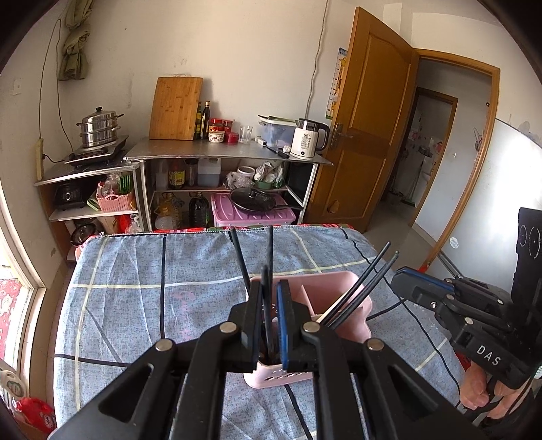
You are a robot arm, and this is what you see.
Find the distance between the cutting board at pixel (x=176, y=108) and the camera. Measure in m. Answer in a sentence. Its depth is about 1.052 m.
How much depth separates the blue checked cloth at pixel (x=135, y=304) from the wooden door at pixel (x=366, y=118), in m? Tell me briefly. Roughly 0.910 m farther from the camera.
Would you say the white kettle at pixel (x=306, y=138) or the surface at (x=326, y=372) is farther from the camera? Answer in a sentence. The white kettle at pixel (x=306, y=138) is farther.
